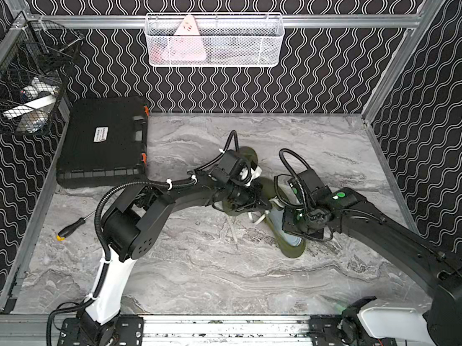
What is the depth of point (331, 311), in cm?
79.7
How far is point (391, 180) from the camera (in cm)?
109.7
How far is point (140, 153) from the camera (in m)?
1.04
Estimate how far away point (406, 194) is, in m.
1.04
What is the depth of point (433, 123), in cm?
90.7
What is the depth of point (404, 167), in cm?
103.6
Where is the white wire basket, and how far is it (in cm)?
(166, 48), 89.7 cm
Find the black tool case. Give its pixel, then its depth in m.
(106, 141), 1.059 m
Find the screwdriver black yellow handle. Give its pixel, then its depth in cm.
(61, 237), 90.3 cm
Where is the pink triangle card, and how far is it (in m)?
(184, 46), 0.884 m
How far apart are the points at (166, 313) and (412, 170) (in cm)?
86.3
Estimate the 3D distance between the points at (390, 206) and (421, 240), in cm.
54.6
